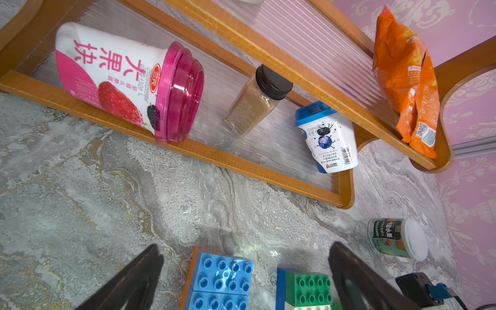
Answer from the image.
From the middle of the image, which direction, left or right, should a sideways sweep go so that it meets the orange snack bag at x=400, y=53 on its way to the border?
right
With sorted(objs, key=lambda o: o.x), would the orange snack bag at x=400, y=53 appear before or after a detection at the image's centre column?
after
